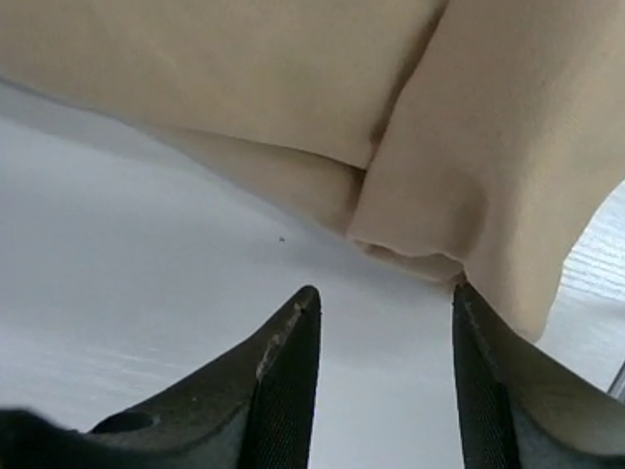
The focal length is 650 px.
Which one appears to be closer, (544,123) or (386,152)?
(544,123)

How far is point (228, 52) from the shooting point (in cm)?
16.9

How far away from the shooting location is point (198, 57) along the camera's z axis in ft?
0.548

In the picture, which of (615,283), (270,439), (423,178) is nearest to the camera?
(270,439)

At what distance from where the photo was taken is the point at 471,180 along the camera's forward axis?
163 mm

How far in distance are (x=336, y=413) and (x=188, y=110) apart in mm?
125

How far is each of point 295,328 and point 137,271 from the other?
0.097m

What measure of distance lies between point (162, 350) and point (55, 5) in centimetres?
10.6

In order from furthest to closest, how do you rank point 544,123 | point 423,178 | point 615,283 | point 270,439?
point 615,283 → point 423,178 → point 544,123 → point 270,439

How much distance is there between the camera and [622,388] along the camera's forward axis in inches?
10.65

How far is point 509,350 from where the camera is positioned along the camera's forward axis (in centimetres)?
10.3

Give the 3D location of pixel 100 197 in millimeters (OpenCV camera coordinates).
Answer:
(-59, -11, 190)

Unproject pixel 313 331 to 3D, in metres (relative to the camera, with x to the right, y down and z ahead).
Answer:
(0.000, 0.020, 0.133)

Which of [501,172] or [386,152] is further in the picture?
[386,152]

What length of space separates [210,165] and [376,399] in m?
0.108

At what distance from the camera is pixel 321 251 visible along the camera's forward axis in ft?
0.698

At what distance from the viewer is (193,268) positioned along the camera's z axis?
0.205 metres

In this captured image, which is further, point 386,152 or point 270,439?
point 386,152

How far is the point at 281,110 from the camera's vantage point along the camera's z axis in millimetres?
178

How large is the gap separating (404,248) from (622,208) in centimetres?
10.8

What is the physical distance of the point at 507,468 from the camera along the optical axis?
8.0cm

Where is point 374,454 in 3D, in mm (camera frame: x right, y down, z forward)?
(24, 84, 251)

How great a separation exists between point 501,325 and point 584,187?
68 millimetres
